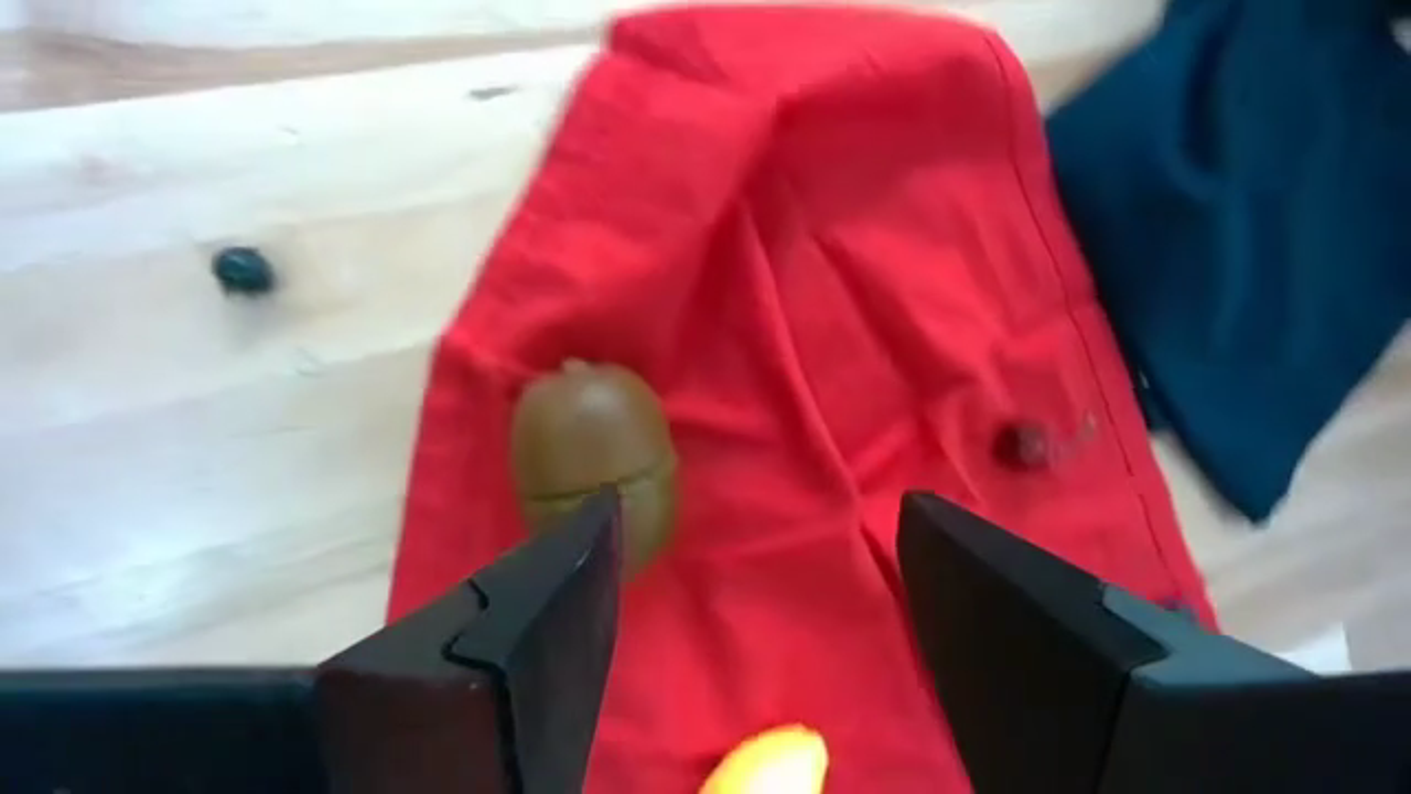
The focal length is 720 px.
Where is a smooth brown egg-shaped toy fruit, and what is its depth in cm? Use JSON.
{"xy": [589, 433], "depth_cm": 20.2}
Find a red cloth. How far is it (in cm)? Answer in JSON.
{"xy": [785, 241], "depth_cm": 26.0}
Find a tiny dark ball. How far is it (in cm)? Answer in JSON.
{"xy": [243, 267], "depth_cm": 20.9}
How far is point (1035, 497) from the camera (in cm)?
28.9
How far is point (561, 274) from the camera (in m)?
0.229
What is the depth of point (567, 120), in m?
0.240
